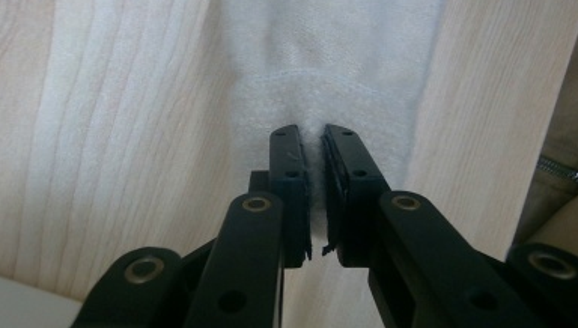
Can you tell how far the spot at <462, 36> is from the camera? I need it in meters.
0.169 m
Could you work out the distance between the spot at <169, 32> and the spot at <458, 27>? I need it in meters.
0.146 m
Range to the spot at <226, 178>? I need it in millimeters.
153 mm
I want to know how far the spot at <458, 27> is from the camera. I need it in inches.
6.7 in
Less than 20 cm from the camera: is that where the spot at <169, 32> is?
Yes
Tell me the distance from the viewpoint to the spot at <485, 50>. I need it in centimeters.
17.1 cm
